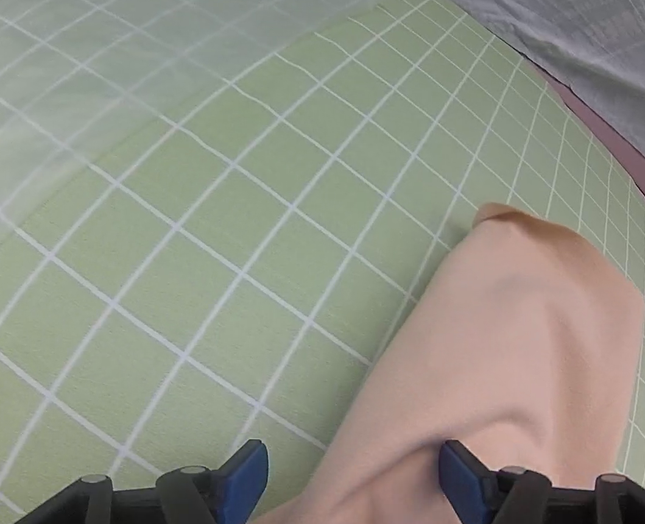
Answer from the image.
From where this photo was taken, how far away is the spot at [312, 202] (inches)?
That's 9.3 in.

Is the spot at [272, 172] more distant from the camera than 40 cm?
no

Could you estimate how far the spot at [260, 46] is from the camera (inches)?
Maybe 10.6 in.

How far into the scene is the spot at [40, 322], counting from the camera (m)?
Maybe 0.160 m.

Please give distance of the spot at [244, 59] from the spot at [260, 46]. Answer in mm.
About 19 mm apart.

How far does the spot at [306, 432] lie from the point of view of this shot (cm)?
Roughly 18.5 cm from the viewpoint.

